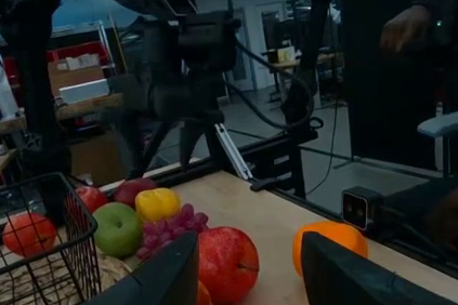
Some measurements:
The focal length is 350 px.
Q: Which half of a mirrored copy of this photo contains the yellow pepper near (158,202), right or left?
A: Right
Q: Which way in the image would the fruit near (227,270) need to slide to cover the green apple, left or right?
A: Left
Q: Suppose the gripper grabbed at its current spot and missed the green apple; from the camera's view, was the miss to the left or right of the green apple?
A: Right
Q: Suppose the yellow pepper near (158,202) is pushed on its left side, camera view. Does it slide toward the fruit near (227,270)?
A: Yes
